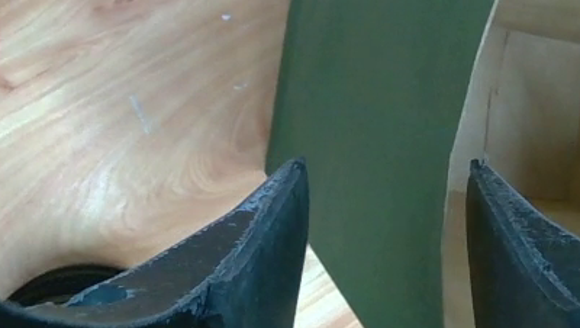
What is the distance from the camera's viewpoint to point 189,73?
0.36m

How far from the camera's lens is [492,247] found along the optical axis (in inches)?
4.19

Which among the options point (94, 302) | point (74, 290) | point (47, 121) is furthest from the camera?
point (47, 121)

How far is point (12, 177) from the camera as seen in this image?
0.35m

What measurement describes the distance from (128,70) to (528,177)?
9.92 inches

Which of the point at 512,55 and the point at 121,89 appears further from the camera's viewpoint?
the point at 512,55

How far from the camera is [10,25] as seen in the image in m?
0.34

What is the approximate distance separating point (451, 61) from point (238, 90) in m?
0.24

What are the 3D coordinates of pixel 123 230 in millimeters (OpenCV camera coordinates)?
(-88, 35, 366)

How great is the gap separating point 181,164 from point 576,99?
0.820 feet

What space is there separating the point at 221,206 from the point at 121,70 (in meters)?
0.09

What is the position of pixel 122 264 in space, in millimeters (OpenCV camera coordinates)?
(-89, 54, 368)

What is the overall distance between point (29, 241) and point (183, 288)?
30.5 cm

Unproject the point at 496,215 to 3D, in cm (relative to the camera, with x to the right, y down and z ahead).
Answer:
(3.5, 0.9, 10.4)

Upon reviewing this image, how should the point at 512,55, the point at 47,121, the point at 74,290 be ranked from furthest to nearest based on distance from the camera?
the point at 512,55, the point at 47,121, the point at 74,290

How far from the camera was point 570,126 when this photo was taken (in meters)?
0.39

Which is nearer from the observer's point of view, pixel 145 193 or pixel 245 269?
pixel 245 269

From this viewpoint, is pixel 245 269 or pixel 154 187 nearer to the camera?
pixel 245 269

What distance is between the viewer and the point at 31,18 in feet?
1.12

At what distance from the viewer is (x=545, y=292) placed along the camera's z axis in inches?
2.90

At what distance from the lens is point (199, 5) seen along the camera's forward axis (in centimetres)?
35.3

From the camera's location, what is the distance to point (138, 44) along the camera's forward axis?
0.35 metres

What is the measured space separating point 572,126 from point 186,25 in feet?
0.82
